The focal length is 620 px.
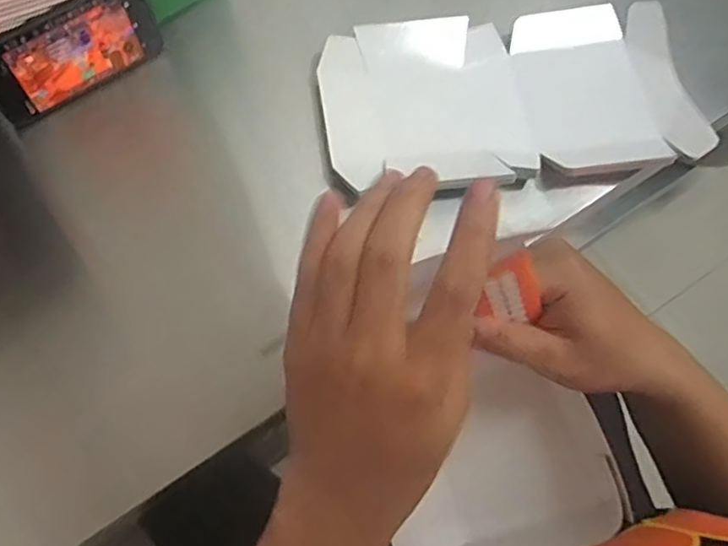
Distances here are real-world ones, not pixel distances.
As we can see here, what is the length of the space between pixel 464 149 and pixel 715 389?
0.261 meters

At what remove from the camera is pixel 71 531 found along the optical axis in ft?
2.219

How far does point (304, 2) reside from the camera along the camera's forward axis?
3.187ft

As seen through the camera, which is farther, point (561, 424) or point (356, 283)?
point (561, 424)

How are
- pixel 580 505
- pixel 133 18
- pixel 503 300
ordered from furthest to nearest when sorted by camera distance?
pixel 133 18
pixel 580 505
pixel 503 300

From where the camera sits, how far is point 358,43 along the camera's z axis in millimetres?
566

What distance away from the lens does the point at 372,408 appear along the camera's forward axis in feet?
0.804

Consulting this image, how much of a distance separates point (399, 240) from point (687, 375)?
22.1 centimetres

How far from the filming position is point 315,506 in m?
0.274

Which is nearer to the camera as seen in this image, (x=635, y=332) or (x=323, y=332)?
(x=323, y=332)

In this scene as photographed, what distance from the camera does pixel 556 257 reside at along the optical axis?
33.8 centimetres

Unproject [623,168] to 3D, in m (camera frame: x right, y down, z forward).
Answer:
(0.212, -0.086, 0.532)

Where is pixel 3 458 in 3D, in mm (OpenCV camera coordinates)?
(-393, 203, 652)

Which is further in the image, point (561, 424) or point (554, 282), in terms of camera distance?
point (561, 424)

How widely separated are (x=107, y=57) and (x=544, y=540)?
0.517 m

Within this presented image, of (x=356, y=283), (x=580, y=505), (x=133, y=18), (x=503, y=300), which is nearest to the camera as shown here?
(x=356, y=283)

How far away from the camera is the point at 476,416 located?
0.434m

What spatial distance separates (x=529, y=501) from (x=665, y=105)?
0.370m

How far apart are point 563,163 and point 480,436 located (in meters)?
0.255

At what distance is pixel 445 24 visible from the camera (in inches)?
22.58

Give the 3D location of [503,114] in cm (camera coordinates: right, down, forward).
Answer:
(12.4, -14.2, 56.8)

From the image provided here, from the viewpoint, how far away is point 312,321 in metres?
0.255

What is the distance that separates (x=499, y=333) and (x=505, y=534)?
0.148 meters
